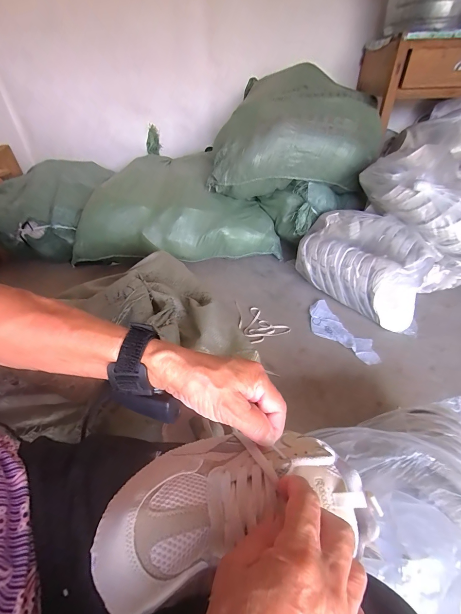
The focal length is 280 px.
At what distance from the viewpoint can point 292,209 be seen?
1.19 metres

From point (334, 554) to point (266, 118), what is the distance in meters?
1.38

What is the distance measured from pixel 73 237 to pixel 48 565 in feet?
4.27

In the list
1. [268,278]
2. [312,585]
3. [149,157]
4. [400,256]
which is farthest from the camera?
[149,157]

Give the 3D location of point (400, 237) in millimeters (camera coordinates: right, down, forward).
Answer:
(516, -210, 840)

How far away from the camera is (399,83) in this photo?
107.8cm

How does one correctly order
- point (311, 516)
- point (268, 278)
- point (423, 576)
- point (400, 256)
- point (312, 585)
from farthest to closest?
point (268, 278)
point (400, 256)
point (423, 576)
point (311, 516)
point (312, 585)

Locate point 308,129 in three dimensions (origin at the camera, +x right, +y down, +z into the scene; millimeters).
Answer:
(298, -676, 1058)

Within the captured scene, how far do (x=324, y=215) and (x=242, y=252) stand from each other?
1.215 ft

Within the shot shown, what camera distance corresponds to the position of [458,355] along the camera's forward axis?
0.81 metres

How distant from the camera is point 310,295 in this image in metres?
1.10

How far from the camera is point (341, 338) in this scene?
0.91 metres

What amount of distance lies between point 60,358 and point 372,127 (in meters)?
1.26

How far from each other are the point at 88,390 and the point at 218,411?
473 millimetres

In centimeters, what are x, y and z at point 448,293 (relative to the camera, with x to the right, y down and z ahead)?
(82.4, -5.1, 105.0)

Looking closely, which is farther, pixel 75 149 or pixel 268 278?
pixel 75 149

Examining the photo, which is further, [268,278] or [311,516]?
[268,278]

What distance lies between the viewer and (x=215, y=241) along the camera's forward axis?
3.880ft

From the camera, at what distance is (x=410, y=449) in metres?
0.46

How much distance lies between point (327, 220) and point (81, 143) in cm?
174.4

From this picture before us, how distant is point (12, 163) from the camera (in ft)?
5.35

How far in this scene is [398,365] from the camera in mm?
809

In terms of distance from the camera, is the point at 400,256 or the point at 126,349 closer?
the point at 126,349
